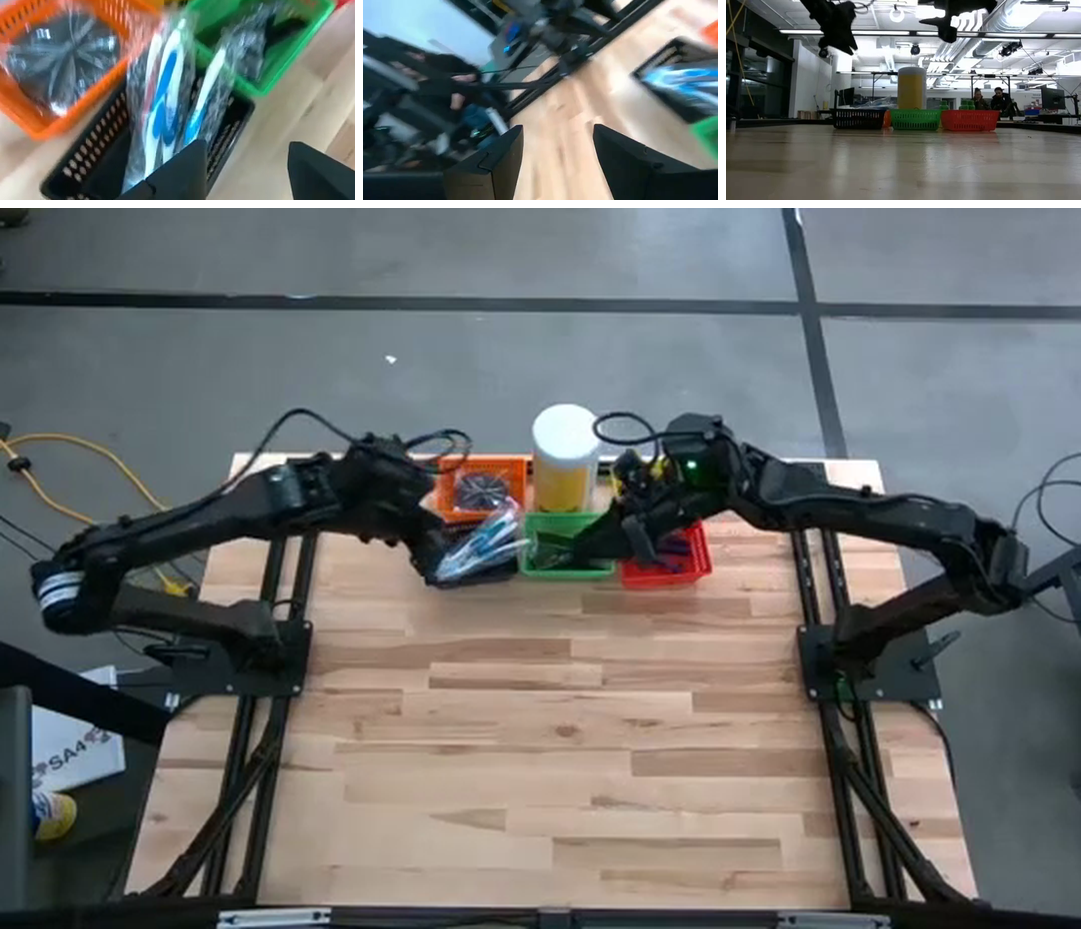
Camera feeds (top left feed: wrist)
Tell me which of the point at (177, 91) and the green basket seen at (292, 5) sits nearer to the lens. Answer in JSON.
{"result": "point at (177, 91)"}
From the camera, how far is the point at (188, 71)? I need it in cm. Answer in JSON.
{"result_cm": 28.3}
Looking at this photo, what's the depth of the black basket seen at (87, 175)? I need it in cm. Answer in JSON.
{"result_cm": 29.4}
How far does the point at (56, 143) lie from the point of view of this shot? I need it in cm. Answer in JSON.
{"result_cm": 31.2}
